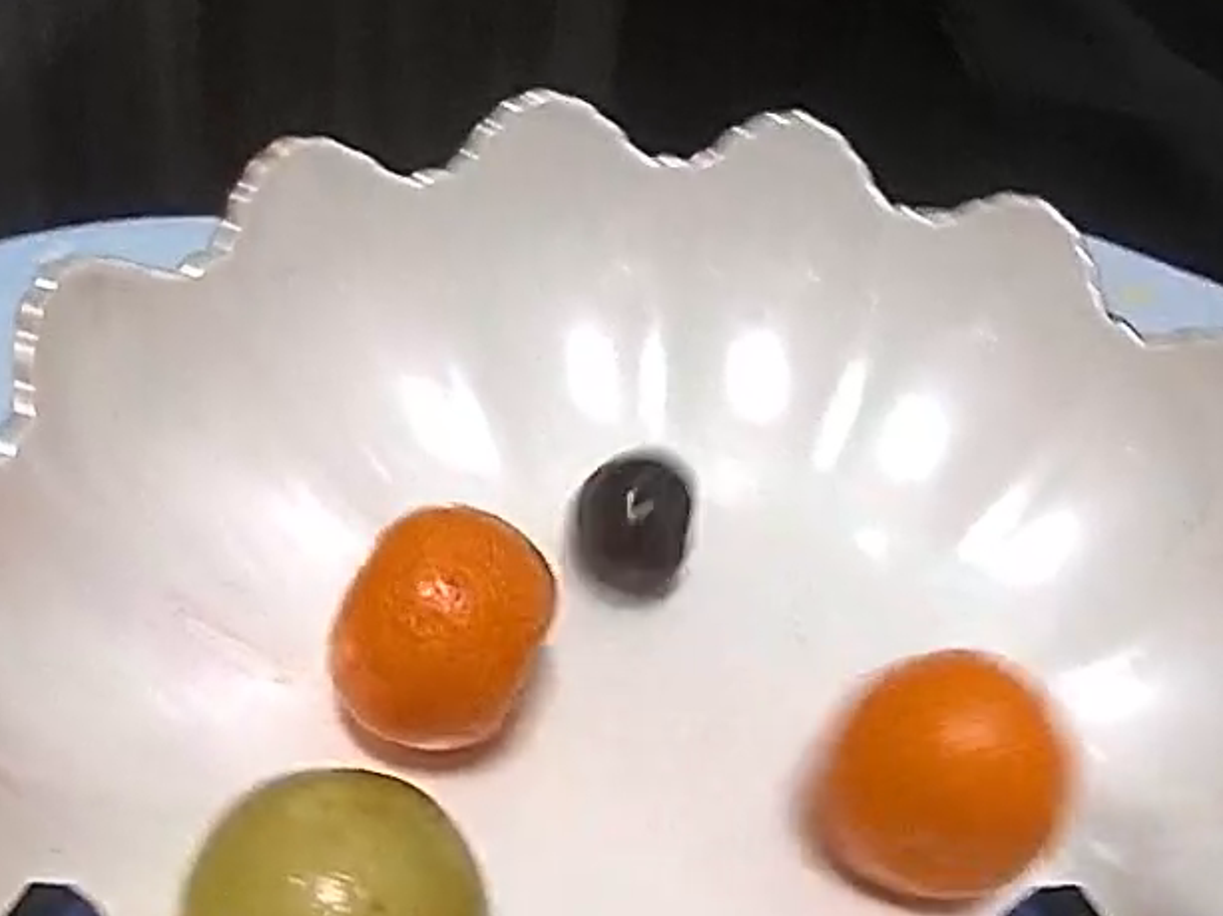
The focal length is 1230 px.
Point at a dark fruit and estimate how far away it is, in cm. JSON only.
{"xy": [638, 510], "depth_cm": 24.7}
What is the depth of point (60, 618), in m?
0.21
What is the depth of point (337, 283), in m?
0.26
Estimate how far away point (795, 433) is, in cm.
28.3
